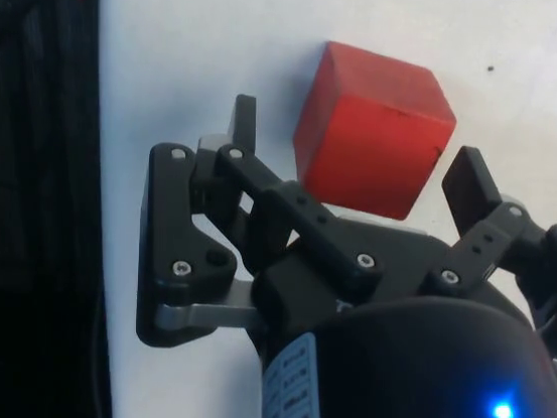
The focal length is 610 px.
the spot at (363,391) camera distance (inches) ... 4
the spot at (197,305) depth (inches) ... 6
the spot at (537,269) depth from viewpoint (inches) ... 7
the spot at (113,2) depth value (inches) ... 10
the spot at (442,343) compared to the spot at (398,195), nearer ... spot at (442,343)
